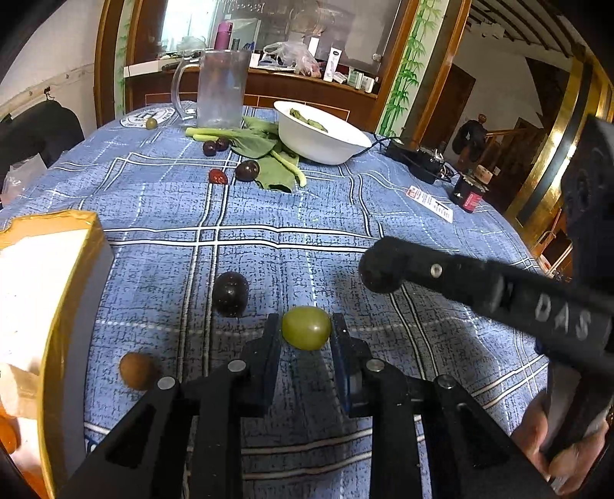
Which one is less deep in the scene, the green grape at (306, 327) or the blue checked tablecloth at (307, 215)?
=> green grape
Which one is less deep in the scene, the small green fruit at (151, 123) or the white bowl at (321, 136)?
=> white bowl
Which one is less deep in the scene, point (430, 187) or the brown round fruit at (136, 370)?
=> brown round fruit at (136, 370)
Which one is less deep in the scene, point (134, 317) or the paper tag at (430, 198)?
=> point (134, 317)
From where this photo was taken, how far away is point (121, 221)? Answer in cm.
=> 16.6
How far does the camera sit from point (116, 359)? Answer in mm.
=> 96
